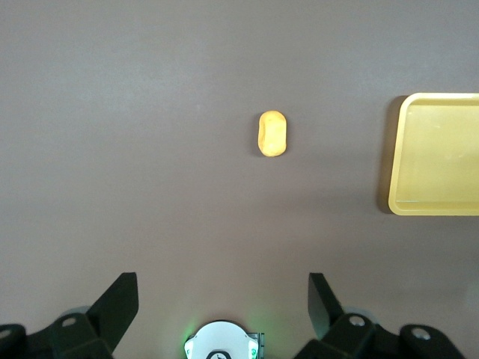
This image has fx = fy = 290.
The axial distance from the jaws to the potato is 41.7 centimeters.
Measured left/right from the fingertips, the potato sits 6.9 centimeters right.
